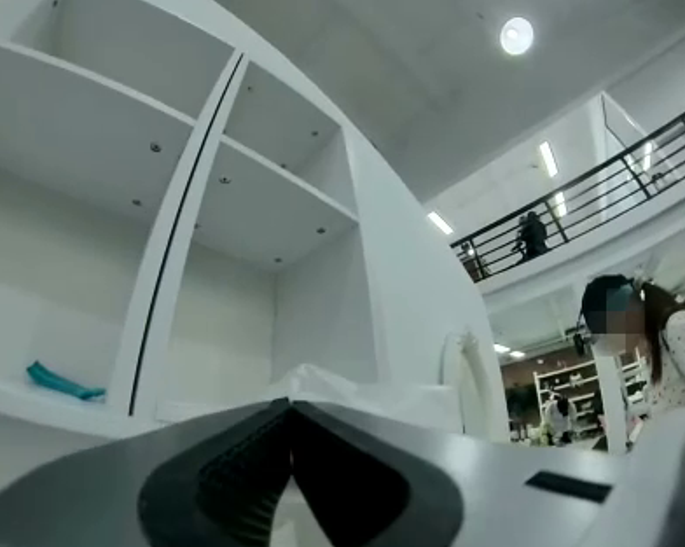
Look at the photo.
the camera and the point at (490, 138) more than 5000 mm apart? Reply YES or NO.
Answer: NO
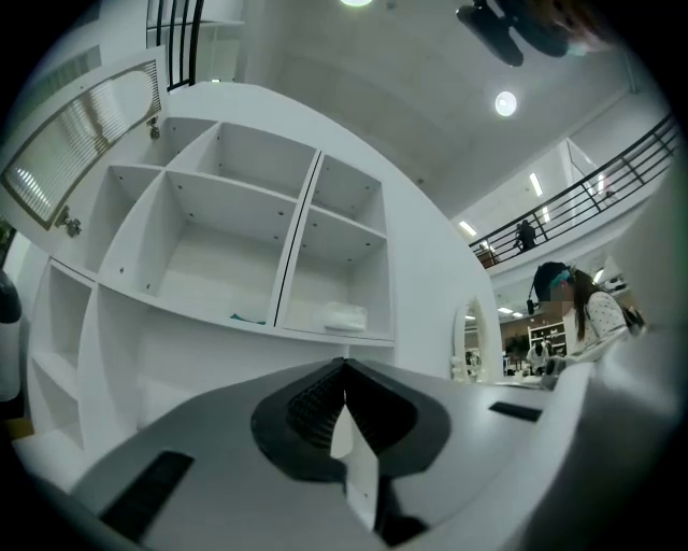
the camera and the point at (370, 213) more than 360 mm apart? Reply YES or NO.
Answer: YES
